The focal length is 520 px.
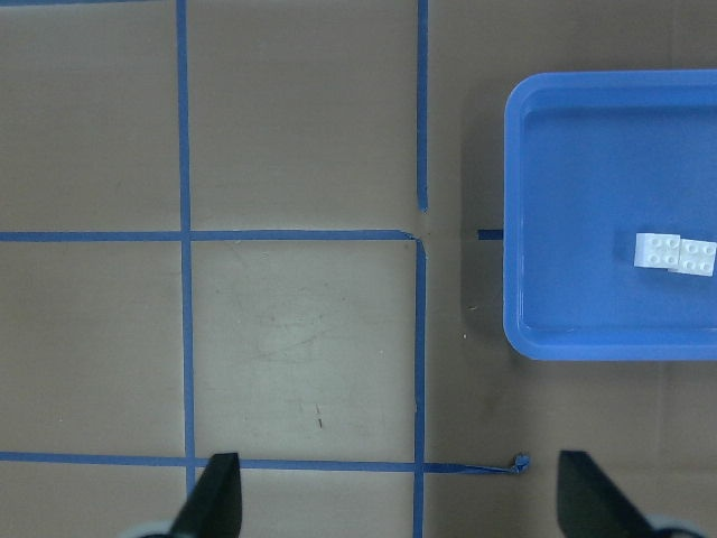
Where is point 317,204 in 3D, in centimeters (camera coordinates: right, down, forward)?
(-4.5, -6.8, 52.9)

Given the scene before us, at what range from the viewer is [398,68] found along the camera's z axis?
515mm

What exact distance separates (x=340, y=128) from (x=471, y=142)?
0.131 metres

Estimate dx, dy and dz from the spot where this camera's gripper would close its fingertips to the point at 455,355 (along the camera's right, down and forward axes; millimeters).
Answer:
(83, 29, 369)

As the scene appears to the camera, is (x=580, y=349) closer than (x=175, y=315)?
Yes

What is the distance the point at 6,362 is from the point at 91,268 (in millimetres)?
142

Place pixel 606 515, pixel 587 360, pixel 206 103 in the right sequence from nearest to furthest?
1. pixel 606 515
2. pixel 587 360
3. pixel 206 103

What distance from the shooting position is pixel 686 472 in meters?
0.522

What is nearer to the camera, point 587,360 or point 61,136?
point 587,360

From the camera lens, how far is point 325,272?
1.746ft

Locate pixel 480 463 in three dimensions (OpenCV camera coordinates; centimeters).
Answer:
(12.2, 19.8, 53.5)

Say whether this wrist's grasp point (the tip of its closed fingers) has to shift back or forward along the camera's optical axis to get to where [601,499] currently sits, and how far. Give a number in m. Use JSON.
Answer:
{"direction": "back", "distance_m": 0.041}

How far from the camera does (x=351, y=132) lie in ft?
1.712

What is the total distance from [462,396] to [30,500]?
1.583ft

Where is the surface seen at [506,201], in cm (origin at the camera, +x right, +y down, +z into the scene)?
(13.6, -6.5, 48.4)

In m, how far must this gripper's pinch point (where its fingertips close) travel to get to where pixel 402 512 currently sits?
0.430

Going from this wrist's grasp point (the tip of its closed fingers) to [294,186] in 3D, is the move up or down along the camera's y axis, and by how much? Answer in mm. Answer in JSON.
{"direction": "up", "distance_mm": 144}

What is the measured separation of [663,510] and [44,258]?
693 mm

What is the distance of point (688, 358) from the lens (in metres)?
0.485

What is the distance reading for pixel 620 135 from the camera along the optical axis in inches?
19.87

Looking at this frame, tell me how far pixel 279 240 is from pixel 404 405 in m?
0.213

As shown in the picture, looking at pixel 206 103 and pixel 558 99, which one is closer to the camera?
pixel 558 99

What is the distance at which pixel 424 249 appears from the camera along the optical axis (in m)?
0.525

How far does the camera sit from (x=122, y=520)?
22.08 inches

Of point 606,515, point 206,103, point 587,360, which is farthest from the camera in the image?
point 206,103

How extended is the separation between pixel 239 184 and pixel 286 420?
25.0 centimetres

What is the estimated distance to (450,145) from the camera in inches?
20.35
